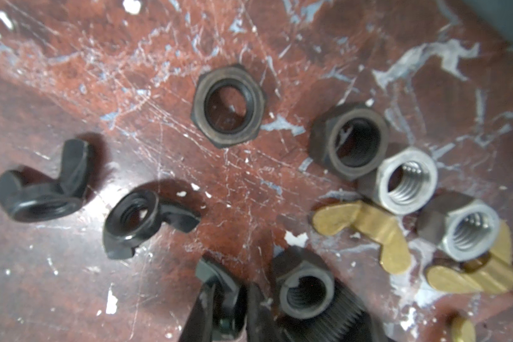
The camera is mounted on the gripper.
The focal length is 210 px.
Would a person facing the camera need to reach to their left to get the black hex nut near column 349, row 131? yes
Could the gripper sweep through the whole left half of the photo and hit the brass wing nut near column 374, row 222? no
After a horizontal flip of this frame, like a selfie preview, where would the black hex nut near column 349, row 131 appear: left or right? left
